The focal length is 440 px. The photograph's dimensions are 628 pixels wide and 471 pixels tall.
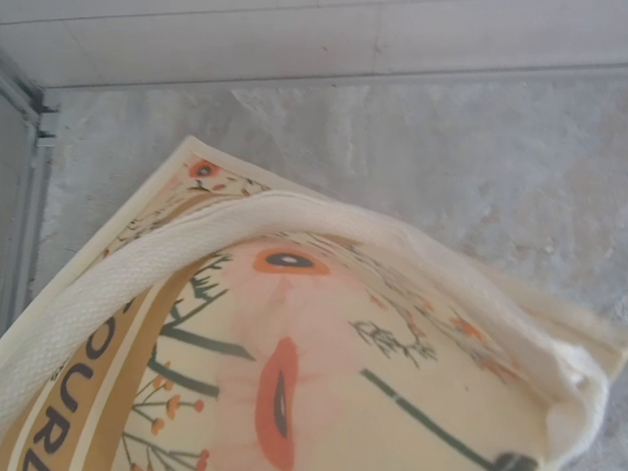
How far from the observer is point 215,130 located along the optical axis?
1.547 feet

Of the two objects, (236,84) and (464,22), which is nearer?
(464,22)

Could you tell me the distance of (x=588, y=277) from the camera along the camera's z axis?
0.416 meters

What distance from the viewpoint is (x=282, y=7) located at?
0.418m

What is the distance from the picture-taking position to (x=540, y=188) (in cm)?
44.2

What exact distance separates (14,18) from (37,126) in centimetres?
10.7

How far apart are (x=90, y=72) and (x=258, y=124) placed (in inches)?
7.56

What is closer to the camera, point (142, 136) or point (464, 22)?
point (464, 22)

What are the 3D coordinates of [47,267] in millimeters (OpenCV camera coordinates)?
(-269, 31, 434)

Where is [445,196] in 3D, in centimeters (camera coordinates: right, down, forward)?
(12.8, -3.3, 44.3)

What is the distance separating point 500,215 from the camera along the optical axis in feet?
1.428

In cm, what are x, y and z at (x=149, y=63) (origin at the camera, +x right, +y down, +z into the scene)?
(-17.5, -16.8, 47.7)

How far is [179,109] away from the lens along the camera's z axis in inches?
18.89

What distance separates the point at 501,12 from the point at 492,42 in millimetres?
33

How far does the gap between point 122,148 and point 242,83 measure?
142mm

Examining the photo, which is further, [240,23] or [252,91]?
[252,91]

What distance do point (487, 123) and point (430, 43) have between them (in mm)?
94

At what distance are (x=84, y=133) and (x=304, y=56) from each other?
9.67 inches

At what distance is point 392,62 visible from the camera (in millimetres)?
477

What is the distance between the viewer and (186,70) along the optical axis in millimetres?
488

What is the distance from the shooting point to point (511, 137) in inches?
18.05
